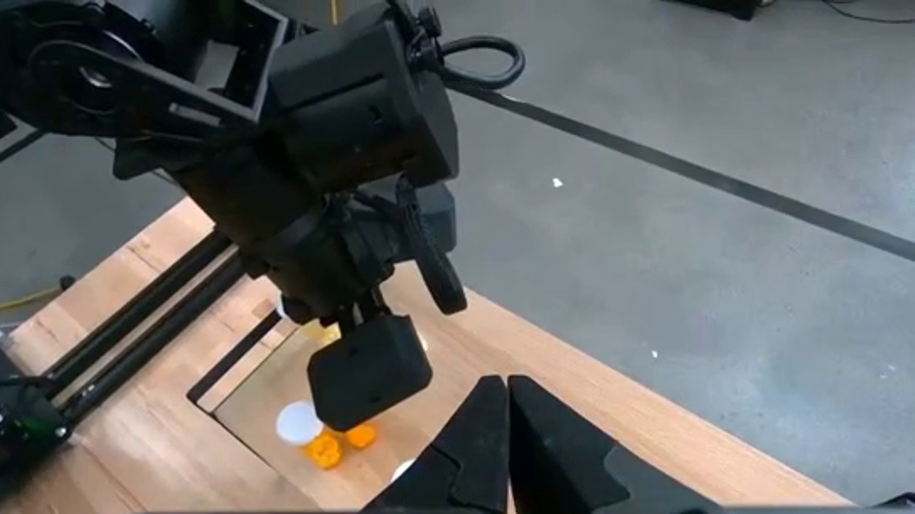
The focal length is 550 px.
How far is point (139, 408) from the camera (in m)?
0.586
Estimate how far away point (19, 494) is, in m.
0.544
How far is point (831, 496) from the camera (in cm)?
33.0
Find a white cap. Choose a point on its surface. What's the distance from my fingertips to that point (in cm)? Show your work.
Where the fingertips would meet: at (514, 396), depth ≈ 10.9 cm
White cap: at (299, 420), depth ≈ 32.9 cm
Ahead = object depth - fingertip depth = 32.9 - 10.9 = 22.0 cm
Right of the fingertips ≈ -10.8 cm
Down from the fingertips ≈ 5.2 cm
Distance = sqrt(ahead^2 + right^2 + down^2) = sqrt(22.0^2 + (-10.8)^2 + 5.2^2) = 25.1 cm
